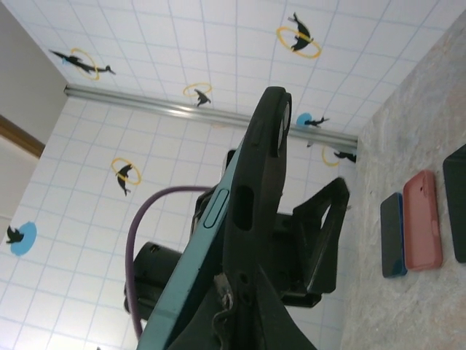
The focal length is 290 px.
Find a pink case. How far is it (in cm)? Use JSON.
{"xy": [423, 243], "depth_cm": 42.0}
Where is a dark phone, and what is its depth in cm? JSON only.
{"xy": [394, 267], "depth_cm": 47.7}
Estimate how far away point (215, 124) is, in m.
0.916
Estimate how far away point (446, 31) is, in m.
0.481
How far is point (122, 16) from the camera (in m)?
0.625
